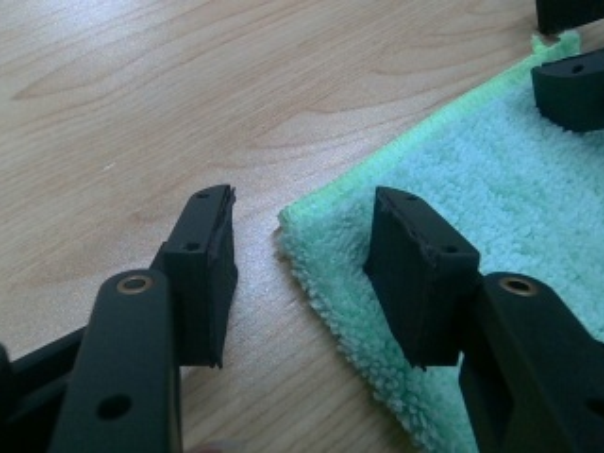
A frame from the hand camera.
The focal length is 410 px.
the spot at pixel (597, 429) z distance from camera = 4.6 centimeters.
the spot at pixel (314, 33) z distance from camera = 14.6 centimeters.
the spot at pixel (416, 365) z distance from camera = 7.8 centimeters.
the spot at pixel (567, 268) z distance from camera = 10.7 centimeters.
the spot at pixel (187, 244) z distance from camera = 7.5 centimeters.
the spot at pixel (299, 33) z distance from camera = 14.5 centimeters.
